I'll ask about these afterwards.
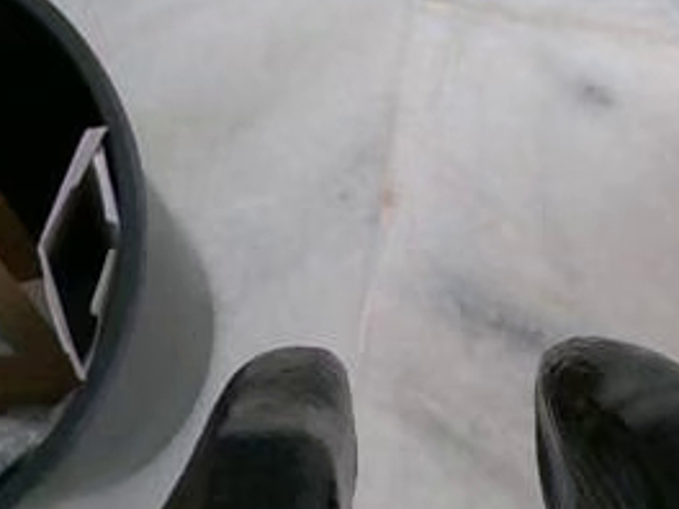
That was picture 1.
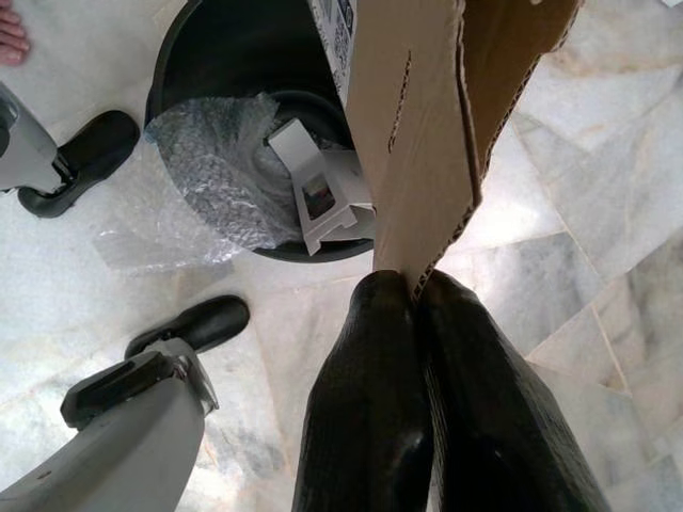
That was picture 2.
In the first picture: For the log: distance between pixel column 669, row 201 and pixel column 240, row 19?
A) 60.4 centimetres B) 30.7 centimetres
B)
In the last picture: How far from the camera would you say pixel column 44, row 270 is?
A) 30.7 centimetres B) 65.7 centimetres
B)
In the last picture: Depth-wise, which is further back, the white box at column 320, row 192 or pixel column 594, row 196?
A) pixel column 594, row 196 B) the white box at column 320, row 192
A)
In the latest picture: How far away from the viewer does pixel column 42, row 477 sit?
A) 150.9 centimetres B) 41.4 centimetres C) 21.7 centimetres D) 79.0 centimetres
C)
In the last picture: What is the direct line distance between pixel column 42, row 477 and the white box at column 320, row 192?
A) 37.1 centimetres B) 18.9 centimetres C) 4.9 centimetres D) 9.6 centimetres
A)
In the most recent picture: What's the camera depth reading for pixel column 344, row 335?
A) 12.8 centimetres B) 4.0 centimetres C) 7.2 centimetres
C)
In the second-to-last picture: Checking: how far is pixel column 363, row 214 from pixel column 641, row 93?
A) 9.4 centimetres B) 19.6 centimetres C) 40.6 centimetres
B)
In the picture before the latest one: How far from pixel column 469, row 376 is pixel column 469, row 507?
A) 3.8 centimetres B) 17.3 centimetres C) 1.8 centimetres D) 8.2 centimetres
D)
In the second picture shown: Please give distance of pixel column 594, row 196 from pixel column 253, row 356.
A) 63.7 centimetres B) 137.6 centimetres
A)
